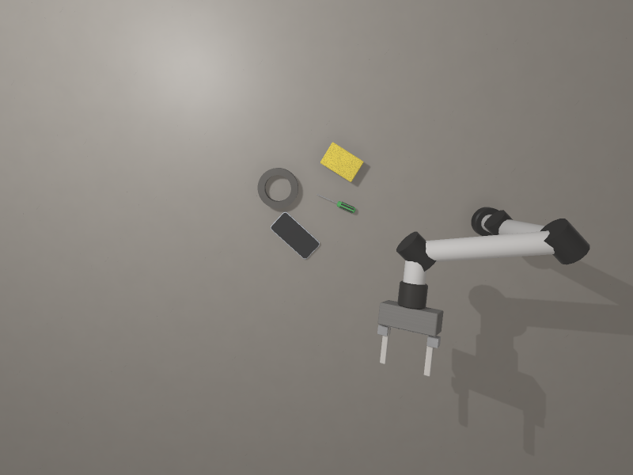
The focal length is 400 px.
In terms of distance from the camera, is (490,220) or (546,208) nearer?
(490,220)

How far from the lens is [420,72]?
1.114 meters

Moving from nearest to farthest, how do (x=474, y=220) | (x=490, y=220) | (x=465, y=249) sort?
1. (x=465, y=249)
2. (x=490, y=220)
3. (x=474, y=220)

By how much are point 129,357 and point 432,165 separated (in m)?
1.102

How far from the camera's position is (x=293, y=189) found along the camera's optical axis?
1.154 meters

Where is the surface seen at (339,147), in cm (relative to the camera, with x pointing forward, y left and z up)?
(112.2, -6.3, 24.9)

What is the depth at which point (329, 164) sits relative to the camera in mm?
1131

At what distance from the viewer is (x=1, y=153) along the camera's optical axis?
1165mm

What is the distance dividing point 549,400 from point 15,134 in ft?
5.938

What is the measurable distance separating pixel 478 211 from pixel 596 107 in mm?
429

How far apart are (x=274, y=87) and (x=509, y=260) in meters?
0.854

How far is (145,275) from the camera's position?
1231mm

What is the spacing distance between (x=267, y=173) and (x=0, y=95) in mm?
779

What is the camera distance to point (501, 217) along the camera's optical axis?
41.17 inches

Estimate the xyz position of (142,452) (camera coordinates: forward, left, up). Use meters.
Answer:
(1.348, 0.581, -0.716)

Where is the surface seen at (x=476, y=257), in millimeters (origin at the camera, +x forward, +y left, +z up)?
(869, -344, -43)

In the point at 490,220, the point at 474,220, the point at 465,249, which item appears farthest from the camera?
the point at 474,220

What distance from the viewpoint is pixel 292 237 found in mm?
1197

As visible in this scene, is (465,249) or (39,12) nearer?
(465,249)

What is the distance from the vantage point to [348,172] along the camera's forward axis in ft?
3.724

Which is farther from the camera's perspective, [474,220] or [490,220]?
[474,220]

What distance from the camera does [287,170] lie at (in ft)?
3.775

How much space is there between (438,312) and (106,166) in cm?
99.1
